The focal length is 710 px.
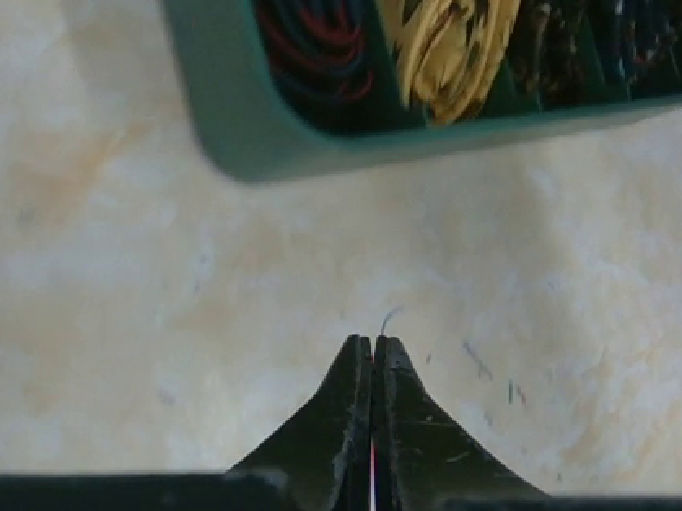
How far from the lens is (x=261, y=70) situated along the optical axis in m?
0.211

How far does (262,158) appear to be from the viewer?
257 mm

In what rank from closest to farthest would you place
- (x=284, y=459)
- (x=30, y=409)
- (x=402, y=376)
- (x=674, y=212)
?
(x=284, y=459)
(x=402, y=376)
(x=30, y=409)
(x=674, y=212)

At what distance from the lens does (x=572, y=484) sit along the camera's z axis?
13.97 inches

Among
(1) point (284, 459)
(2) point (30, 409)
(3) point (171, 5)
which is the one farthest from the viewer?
(3) point (171, 5)

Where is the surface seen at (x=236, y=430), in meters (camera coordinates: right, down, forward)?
(-0.040, 0.068, 0.276)

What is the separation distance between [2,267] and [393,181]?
0.169 meters

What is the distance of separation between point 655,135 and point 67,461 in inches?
14.93

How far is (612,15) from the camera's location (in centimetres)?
29.8

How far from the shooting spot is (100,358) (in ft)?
0.842

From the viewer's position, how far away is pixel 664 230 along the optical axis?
42.4 centimetres

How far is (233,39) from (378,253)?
128mm

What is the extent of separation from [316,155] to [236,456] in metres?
0.122

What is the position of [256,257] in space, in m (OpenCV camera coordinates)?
(-0.035, 0.001, 0.292)

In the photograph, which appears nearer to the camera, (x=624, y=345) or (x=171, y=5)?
(x=171, y=5)

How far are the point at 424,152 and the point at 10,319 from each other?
0.168 meters

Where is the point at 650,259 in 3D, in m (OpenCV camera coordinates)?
(0.185, 0.002, 0.413)

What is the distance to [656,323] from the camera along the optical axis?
40.7 centimetres

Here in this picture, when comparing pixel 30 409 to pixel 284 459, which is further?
pixel 30 409

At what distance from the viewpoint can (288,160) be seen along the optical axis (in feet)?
0.818

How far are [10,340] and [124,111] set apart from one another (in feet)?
0.312

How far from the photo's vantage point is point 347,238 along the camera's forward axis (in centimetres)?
31.5

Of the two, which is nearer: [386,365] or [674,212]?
[386,365]
